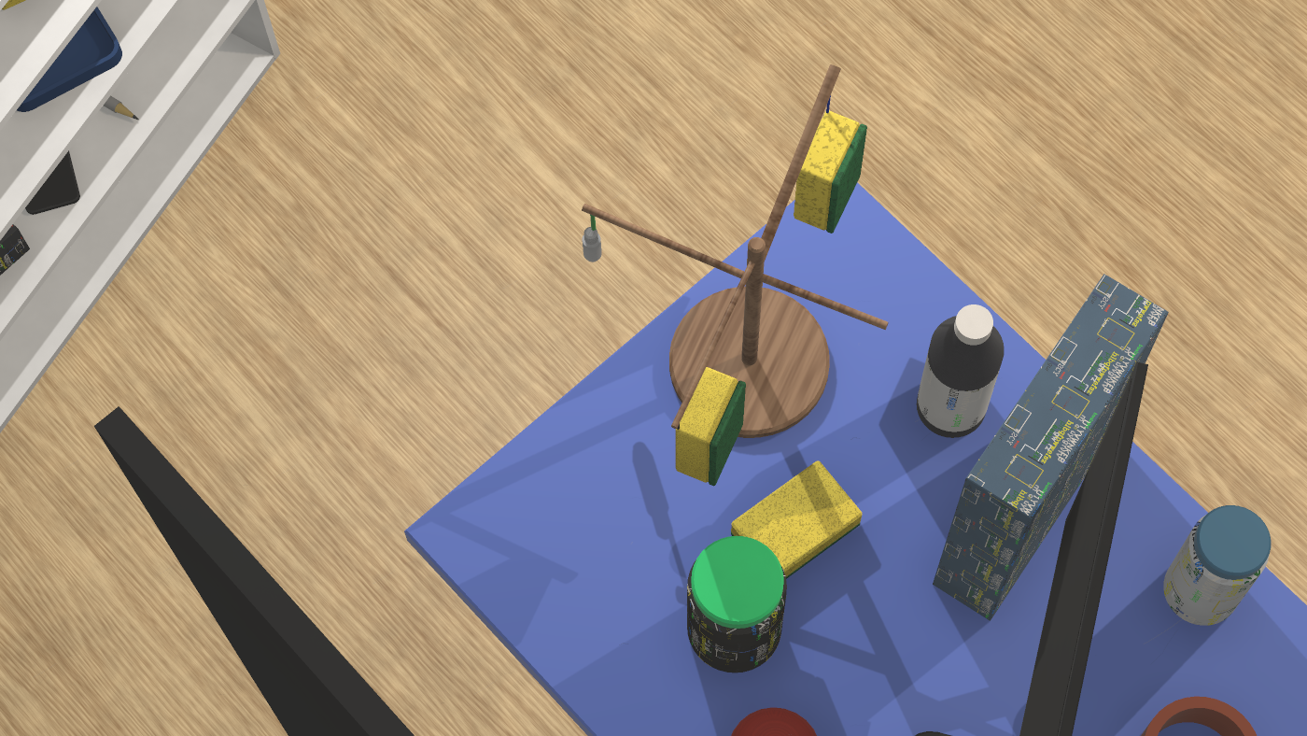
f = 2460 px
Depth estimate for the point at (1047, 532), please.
2.09 m.
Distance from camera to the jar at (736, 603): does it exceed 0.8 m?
Yes.
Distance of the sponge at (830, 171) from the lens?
1.99 m.
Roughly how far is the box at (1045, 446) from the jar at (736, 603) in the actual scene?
0.28 m.
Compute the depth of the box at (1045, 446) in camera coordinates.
1.84 m.
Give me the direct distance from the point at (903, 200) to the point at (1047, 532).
1.19 m.
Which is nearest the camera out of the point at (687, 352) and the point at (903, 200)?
The point at (687, 352).
